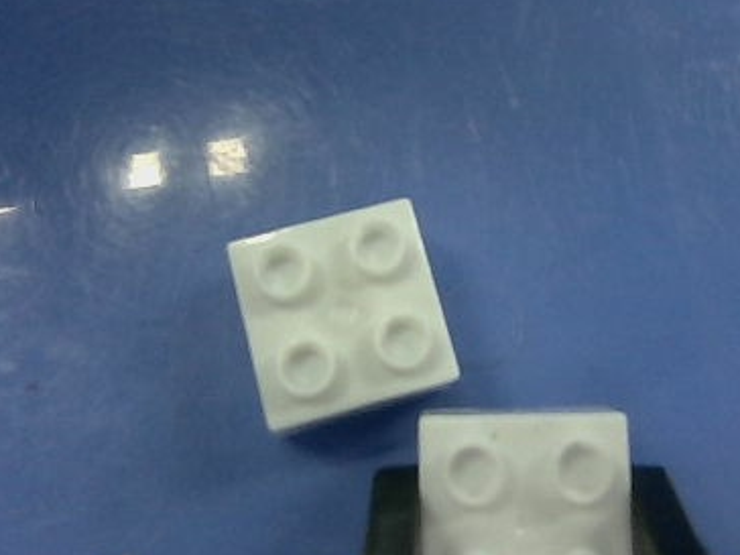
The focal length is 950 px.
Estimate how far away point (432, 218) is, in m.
0.18
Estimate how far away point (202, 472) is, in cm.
16.5
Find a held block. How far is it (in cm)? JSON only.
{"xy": [525, 525], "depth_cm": 14.1}
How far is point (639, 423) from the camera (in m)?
0.17
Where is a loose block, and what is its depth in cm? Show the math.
Position in the image: (342, 312)
Opposite edges: (313, 219), (366, 407)
Size in pixels = √((366 − 313)² + (407 − 219)²) = 195 px
True size ≈ 3.2 cm
Depth = focal length × true size / size in pixels = 950 × 3.2 / 195 = 15.6 cm
